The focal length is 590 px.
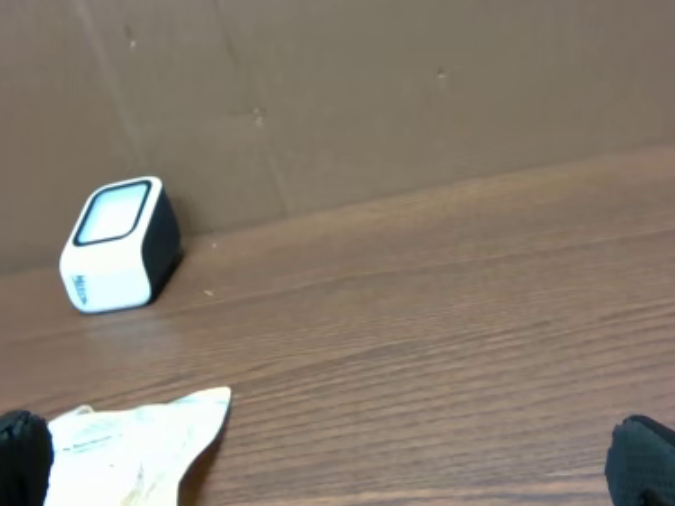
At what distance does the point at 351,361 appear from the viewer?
406 mm

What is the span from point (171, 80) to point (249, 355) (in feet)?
1.041

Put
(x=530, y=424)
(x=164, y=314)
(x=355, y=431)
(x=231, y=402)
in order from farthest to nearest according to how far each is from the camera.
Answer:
(x=164, y=314) > (x=231, y=402) > (x=355, y=431) > (x=530, y=424)

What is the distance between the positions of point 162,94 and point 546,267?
0.418 metres

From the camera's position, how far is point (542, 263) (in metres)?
0.445

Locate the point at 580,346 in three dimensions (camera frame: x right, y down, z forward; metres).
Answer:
(0.149, 0.057, 0.360)

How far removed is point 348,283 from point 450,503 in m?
0.231

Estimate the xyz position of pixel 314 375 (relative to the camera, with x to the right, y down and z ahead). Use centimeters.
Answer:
(-1.6, 8.3, 40.3)

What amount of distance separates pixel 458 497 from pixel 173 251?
411mm

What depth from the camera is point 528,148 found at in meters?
0.590

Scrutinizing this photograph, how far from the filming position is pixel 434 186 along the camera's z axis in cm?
62.1

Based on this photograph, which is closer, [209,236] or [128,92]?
[128,92]

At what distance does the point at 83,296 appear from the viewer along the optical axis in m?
0.560

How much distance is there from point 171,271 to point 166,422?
0.268 m

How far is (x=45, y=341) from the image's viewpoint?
0.549 metres

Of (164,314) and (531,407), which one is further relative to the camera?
(164,314)

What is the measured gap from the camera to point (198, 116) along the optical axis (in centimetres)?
61.4

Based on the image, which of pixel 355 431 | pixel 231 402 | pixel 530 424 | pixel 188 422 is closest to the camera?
pixel 530 424

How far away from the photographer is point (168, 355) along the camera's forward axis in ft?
1.546

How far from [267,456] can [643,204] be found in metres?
0.361

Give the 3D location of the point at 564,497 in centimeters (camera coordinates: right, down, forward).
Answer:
(10.6, 11.4, 27.7)

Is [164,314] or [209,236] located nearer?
[164,314]

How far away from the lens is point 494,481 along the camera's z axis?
29.5cm
